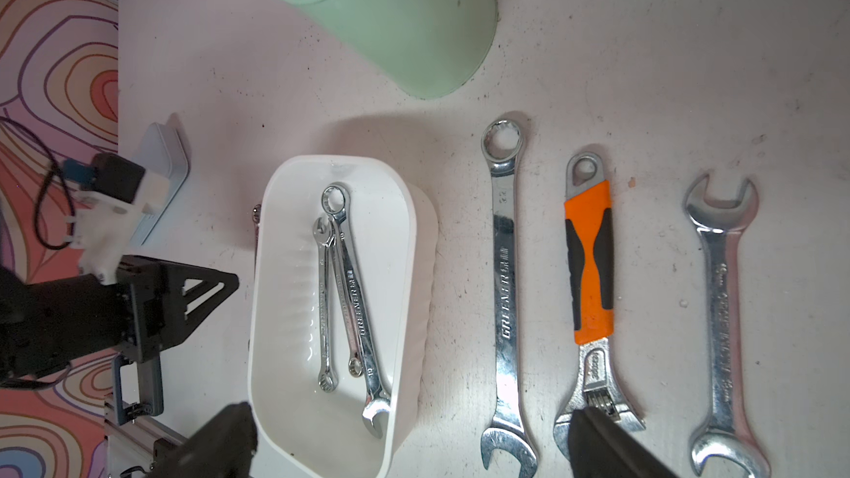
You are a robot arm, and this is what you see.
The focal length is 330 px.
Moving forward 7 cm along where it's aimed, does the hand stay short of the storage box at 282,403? yes
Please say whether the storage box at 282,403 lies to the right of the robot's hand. no
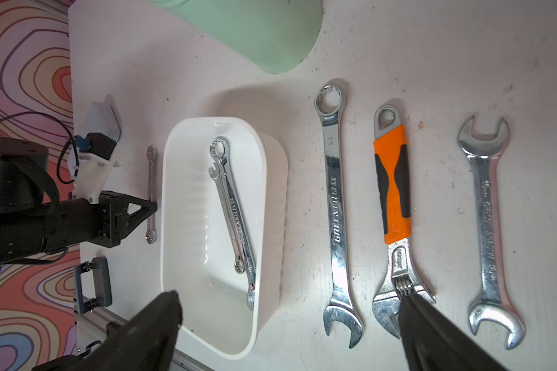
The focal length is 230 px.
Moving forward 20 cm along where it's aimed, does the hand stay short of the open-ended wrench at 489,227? no
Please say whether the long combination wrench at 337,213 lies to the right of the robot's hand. yes
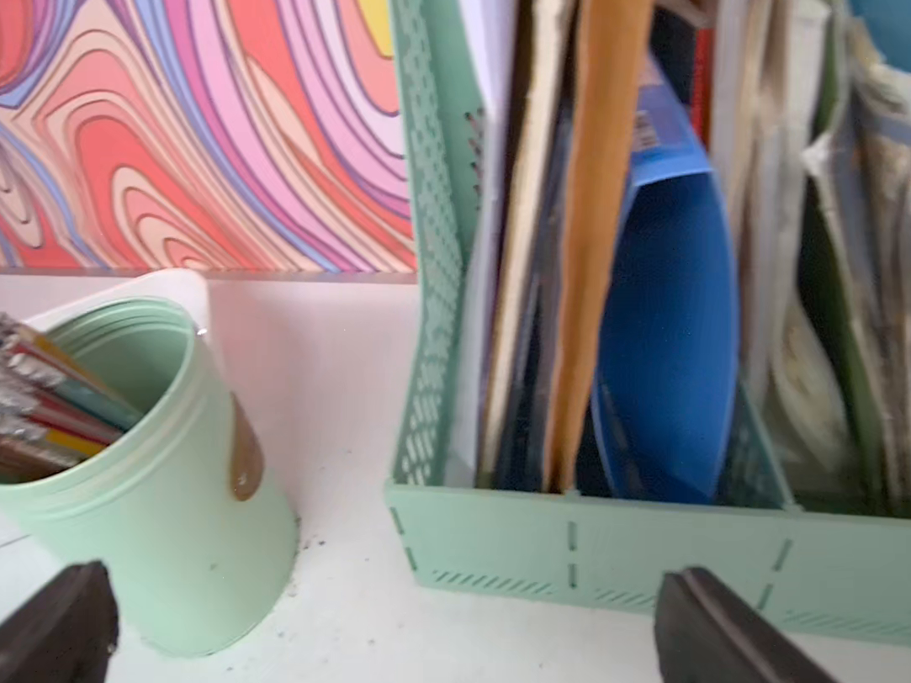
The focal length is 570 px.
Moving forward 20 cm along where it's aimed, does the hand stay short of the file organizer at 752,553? no
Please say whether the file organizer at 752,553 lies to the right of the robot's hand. yes
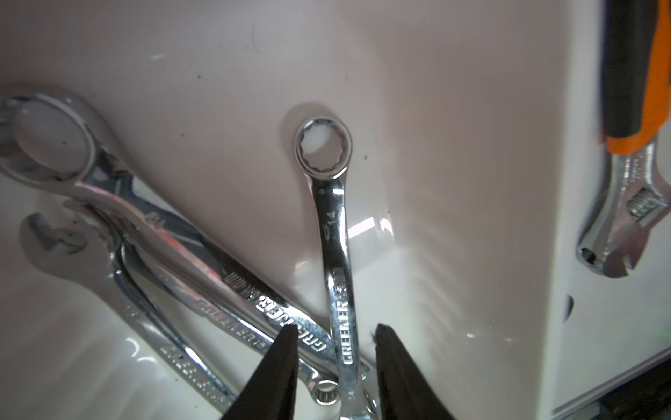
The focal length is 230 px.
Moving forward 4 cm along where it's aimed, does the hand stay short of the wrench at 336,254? no
